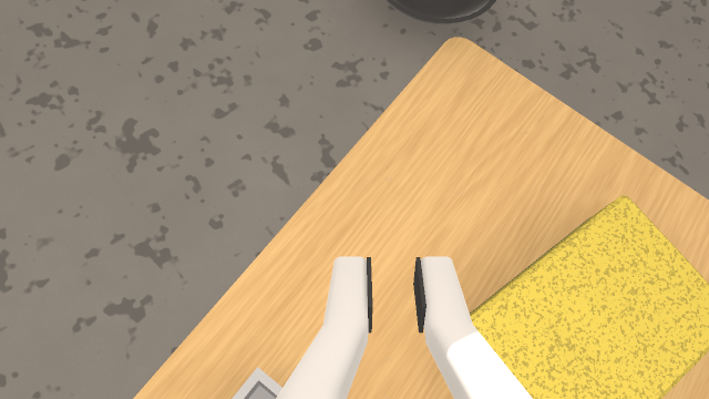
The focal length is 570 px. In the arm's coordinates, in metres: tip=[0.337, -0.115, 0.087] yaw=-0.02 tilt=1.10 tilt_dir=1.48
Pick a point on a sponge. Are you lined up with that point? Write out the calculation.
Sponge: at (602, 313)
Going straight down, the gripper lands at: (340, 343)
Gap right in the picture ~ 0.104 m
Gap up in the picture ~ 0.009 m
Picture right, in the arm's axes = (cos(yaw), sin(yaw)) = (cos(-0.02), sin(-0.02)) = (1.000, -0.020)
Picture up, in the arm's axes = (-sin(yaw), cos(yaw)) = (0.020, 1.000)
Move = gap right * picture right + gap up * picture up = 0.104 * (1.000, -0.020) + 0.009 * (0.020, 1.000) = (0.104, 0.007) m
New position = tip + move = (0.337, -0.115) + (0.104, 0.007) = (0.441, -0.108) m
Length of the move = sqrt(0.104**2 + 0.007**2) = 0.104 m
Lined up (within 0.02 m)? 0.104 >= 0.02, so no
